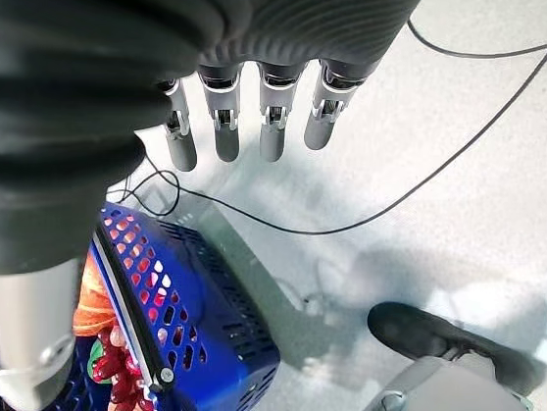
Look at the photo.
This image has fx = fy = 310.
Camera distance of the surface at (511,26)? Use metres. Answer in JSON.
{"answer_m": 0.592}
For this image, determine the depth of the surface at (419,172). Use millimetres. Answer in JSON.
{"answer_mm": 586}
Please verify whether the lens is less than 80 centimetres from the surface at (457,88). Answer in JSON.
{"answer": true}
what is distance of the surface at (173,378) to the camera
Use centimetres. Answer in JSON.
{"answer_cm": 26.4}
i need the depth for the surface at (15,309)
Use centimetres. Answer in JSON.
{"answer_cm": 5.9}
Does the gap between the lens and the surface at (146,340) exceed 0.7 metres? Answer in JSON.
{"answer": false}
